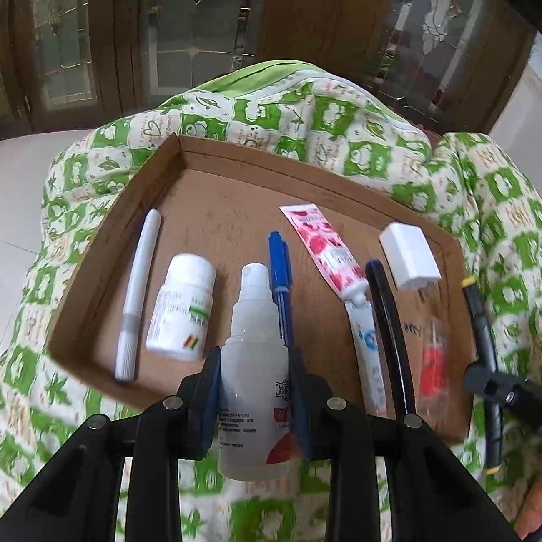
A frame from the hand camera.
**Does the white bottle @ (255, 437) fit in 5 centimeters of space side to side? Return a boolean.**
True

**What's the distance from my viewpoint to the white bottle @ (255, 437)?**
The camera is 8.7 centimeters from the white bottle @ (255, 437).

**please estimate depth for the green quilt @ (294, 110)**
Looks like 20.1 centimeters.

